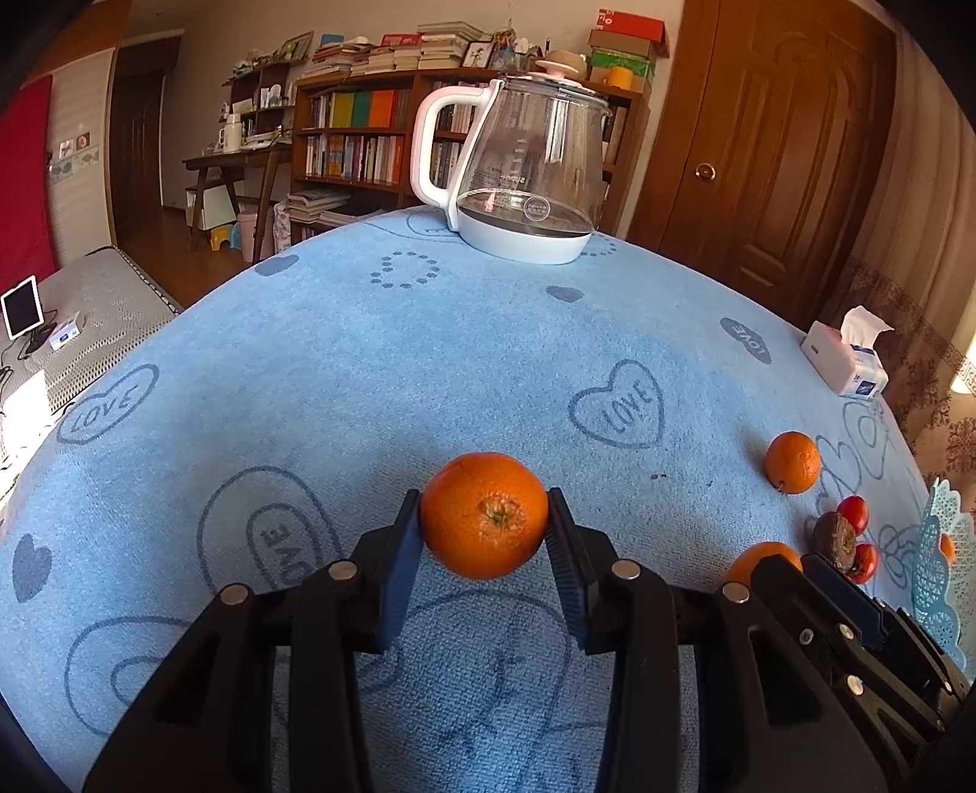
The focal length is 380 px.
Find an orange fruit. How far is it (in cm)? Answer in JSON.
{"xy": [482, 507], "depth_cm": 9.8}
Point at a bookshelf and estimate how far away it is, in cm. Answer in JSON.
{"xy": [394, 194], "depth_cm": 147.5}
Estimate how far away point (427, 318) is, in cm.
23.6
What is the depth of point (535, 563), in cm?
13.5
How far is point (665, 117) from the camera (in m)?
0.90
